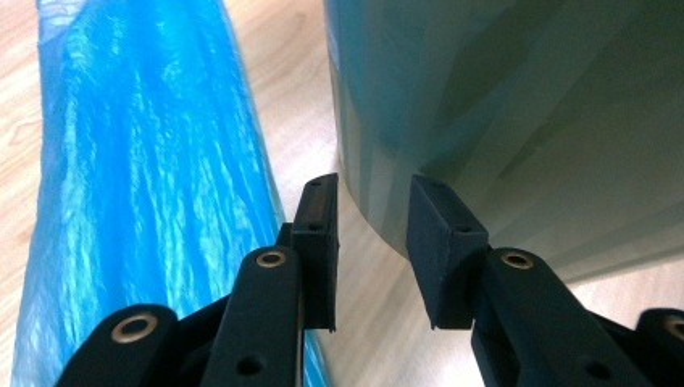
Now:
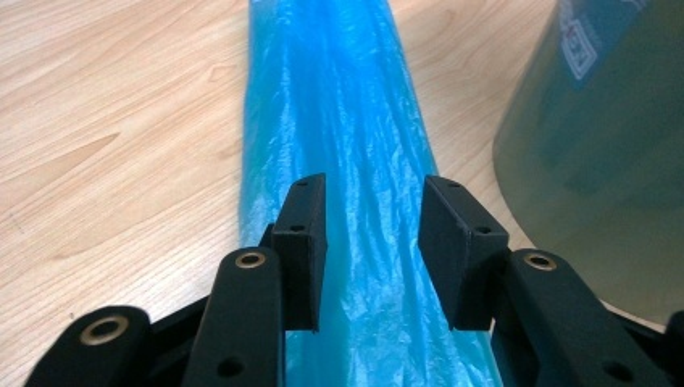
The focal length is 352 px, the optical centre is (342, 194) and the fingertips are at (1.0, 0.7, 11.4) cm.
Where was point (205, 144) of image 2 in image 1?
[3, 226]
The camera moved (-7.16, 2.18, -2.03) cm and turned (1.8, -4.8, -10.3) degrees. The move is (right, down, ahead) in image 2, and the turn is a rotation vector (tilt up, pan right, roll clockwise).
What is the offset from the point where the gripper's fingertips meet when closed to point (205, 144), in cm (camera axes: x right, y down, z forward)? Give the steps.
Same point in image 1: (3, 226)
Lens distortion: small
With the camera's turn undone = (3, 226) rotated by (-1.8, 4.8, 10.3) degrees = (54, 180)
Shift in x = 54 - 205 = -151 px
Pixels from centre = 54 - 342 = -288 px
Depth = (focal length × move right - pixels from centre × move ahead) / shift = (352 × (-7.16) - (-288) × (-2.03)) / (-151) = (-2520.32 - 584.64) / (-151) = -3104.96 / (-151) = 20.6 cm
Right of the camera = (x - centre x) × depth / focal length = (205 - 342) × 20.6 / 352 = -8.0 cm
Down from the camera = (y - centre y) × depth / focal length = (144 - 194) × 20.6 / 352 = -2.9 cm
From the fingertips = (right, down, depth) - fingertips = (-8.0, -2.9, 20.6) - (1.0, 0.7, 11.4) = (-9.0, -3.6, 9.2) cm
Between the fingers? no
